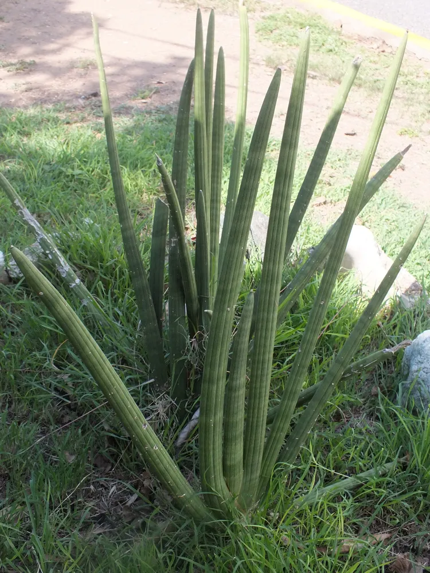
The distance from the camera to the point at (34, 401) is 1.9m.
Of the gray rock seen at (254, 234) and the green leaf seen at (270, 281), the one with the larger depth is the gray rock.
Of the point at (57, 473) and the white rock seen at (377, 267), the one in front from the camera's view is the point at (57, 473).
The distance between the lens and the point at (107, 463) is 1.8m.
